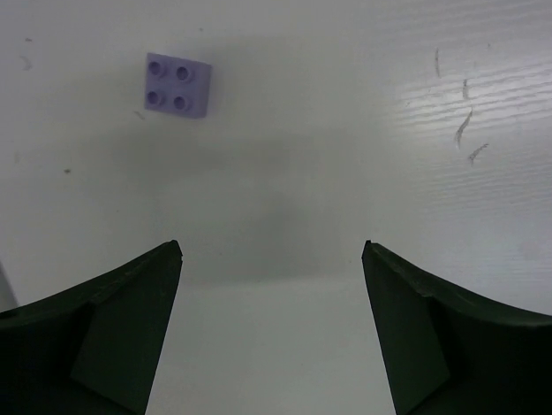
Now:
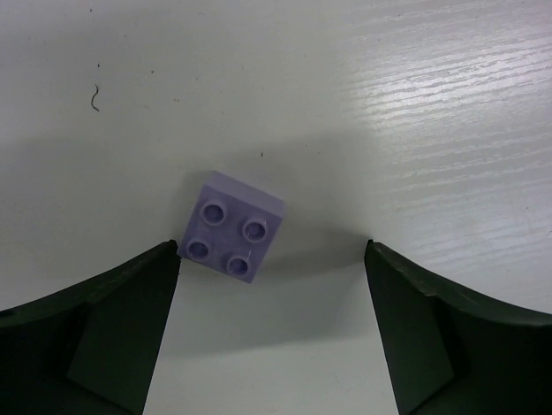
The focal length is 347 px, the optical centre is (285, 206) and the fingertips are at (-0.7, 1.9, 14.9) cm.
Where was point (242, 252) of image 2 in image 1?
[178, 91]
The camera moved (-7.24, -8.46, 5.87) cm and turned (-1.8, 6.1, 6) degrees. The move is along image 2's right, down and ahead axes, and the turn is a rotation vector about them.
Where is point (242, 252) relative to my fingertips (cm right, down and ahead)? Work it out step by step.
In image 1: (178, 91)
Lens distortion: small
With the camera's turn undone = (178, 91) rotated by (1.8, -6.1, -6) degrees = (122, 88)
Shift in y = 88 - 252 = -164 px
Pixels from centre = 88 - 206 = -118 px
Depth = (focal length · move down - pixels from centre · move ahead) / shift = (347 · (-8.46) - (-118) · 5.87) / (-164) = (-2935.62 - (-692.66)) / (-164) = -2242.96 / (-164) = 13.7 cm
Right of the camera = (x - centre x) · depth / focal length = (242 - 285) · 13.7 / 347 = -1.7 cm
Down from the camera = (y - centre y) · depth / focal length = (252 - 206) · 13.7 / 347 = 1.8 cm
From the fingertips = (right, down, depth) - fingertips = (-1.7, 1.8, 13.7) - (-0.7, 1.9, 14.9) = (-1.0, -0.1, -1.2) cm
Would the fingertips close on that exact spot? yes
